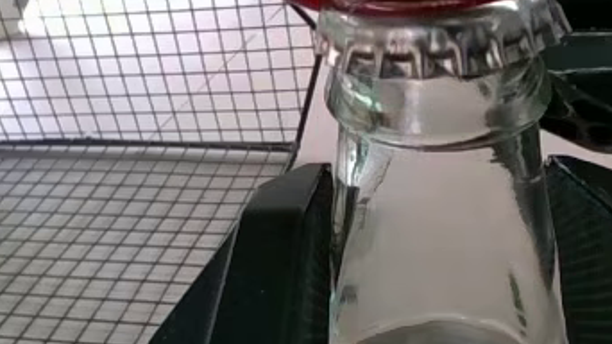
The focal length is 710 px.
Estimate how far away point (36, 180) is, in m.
0.37
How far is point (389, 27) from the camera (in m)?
0.08
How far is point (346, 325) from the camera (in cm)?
9.9
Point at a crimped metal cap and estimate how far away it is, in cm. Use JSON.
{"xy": [466, 20], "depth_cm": 7.7}
